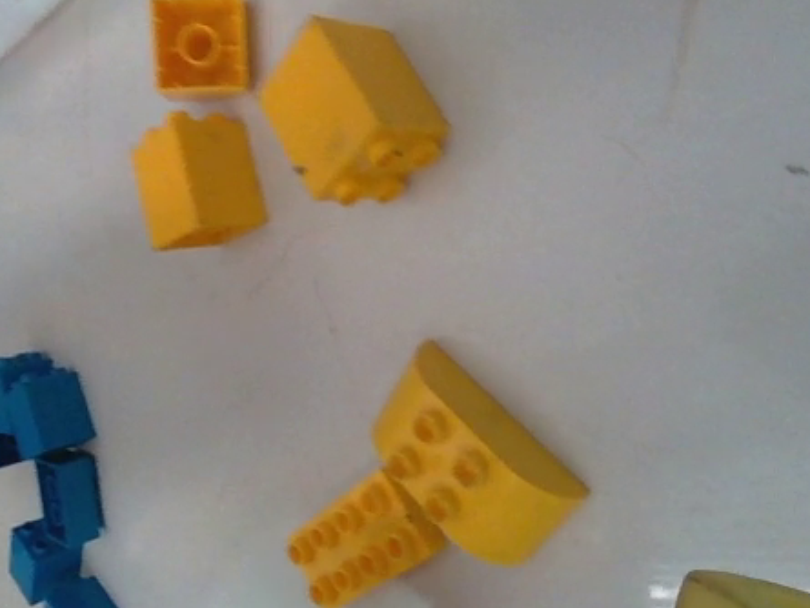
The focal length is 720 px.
If I drag the yellow brick seen at [485, 481] straight toward the yellow lego seen at [346, 104], which way does it move in the image, right or left? Left
If you tore the picture into two strips with a vertical tear separating the yellow lego seen at [346, 104] from the yellow brick seen at [485, 481], which strip would the yellow lego seen at [346, 104] be on, the right or left strip? Left
